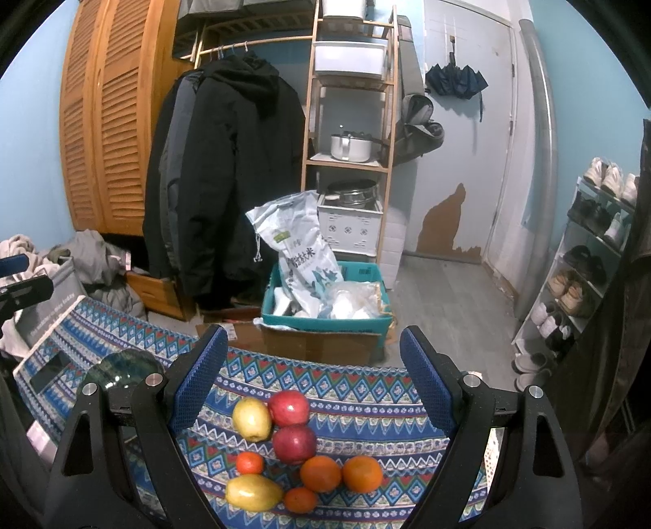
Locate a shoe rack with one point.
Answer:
[590,261]

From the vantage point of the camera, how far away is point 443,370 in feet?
0.253

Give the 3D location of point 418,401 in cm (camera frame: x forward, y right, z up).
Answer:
(40.4, 20.0, -26.7)

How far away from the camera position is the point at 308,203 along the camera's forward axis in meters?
0.727

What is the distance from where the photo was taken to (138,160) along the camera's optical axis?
0.676 metres

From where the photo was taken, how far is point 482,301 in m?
1.281

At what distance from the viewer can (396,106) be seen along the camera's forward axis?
69.1cm

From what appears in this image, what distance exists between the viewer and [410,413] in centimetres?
38.8

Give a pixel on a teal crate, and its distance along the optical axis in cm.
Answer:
(326, 322), 63.4 cm

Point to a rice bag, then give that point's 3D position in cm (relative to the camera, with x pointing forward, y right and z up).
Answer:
(297, 252), at (70.4, -4.8, 2.9)

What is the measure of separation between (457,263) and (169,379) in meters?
1.968

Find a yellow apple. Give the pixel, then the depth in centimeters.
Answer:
(251, 419), 32.1 centimeters

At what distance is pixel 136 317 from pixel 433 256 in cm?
190.2

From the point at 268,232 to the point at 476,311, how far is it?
1.239 m

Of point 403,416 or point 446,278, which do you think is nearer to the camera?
point 403,416

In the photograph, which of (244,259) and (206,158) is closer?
(206,158)

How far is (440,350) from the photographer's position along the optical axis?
977 millimetres

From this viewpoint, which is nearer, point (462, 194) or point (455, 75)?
point (455, 75)

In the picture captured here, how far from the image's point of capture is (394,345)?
1.012m

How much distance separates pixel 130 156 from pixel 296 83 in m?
0.755

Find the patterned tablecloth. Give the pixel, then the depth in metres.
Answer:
(366, 391), 0.429 metres

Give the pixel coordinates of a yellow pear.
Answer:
(253, 493)

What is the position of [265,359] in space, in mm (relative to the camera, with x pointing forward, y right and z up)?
(475, -100, -194)
